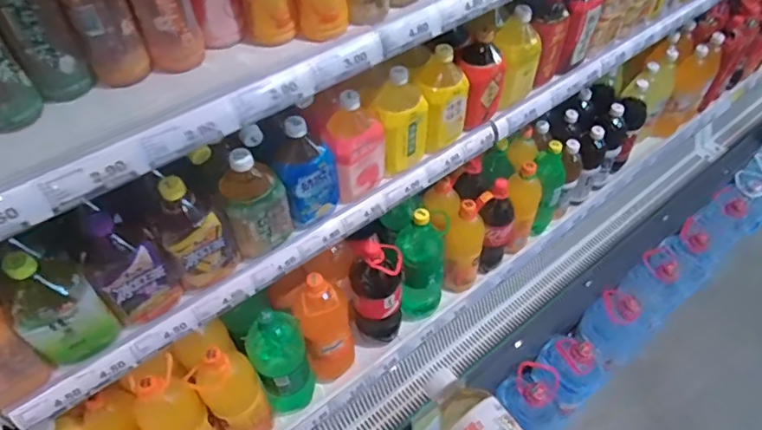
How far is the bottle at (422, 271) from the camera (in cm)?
112.0
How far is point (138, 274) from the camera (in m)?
0.679
